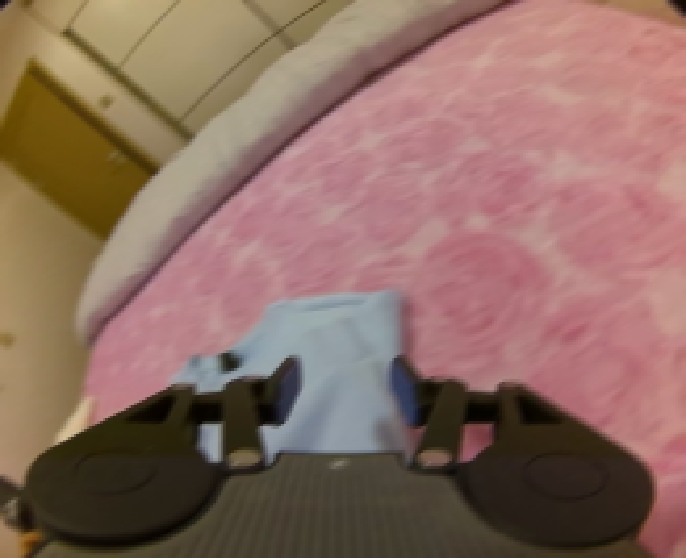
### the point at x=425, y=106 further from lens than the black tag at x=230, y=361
yes

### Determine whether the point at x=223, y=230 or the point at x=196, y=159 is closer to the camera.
the point at x=223, y=230

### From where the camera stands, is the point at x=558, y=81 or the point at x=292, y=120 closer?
the point at x=558, y=81

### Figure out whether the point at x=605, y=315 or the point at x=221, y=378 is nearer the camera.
the point at x=605, y=315

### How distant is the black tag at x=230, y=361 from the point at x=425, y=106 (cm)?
47.7 cm

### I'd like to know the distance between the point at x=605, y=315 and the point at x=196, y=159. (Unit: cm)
94.0 cm

